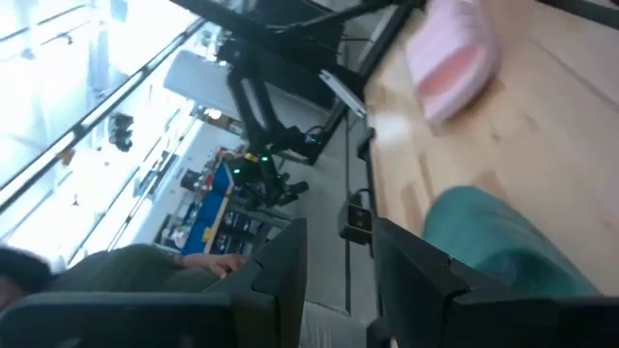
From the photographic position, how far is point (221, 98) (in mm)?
4155

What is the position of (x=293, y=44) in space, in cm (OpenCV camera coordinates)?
(-3.8, -29.1, 69.7)

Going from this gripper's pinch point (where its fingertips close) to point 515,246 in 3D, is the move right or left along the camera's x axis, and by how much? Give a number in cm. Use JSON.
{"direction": "right", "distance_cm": 11.0}

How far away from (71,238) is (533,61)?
16.400 ft

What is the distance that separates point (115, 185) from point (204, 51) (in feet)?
7.046

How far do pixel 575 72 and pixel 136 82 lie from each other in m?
3.988

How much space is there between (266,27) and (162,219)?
427.5 cm

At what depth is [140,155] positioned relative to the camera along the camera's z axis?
4331mm

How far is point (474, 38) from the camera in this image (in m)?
0.340

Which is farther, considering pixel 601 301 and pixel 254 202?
pixel 254 202

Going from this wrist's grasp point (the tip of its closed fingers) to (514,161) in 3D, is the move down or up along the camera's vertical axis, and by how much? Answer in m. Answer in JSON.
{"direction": "up", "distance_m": 0.031}

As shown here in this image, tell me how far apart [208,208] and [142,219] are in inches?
65.31

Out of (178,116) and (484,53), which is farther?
(178,116)

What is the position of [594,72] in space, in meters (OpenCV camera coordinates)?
(0.213, -0.077, 0.233)

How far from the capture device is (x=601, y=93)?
0.223 meters

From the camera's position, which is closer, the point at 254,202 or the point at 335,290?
the point at 254,202

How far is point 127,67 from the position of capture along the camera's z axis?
148.65 inches

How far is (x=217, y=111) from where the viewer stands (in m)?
4.441

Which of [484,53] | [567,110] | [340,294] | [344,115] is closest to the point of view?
[567,110]

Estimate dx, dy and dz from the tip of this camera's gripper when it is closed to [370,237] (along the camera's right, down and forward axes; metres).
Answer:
(0.072, 0.066, 0.322)

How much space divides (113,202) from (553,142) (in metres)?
4.878

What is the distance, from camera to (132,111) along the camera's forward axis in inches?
164.51

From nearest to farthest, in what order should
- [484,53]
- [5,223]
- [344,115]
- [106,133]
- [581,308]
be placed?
[581,308]
[484,53]
[344,115]
[5,223]
[106,133]

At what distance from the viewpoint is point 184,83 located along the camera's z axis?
405.7cm

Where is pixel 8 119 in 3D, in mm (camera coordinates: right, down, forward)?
(-2867, -536, 2953)

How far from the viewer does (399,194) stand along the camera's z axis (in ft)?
1.396

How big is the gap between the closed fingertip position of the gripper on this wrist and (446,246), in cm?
15.8
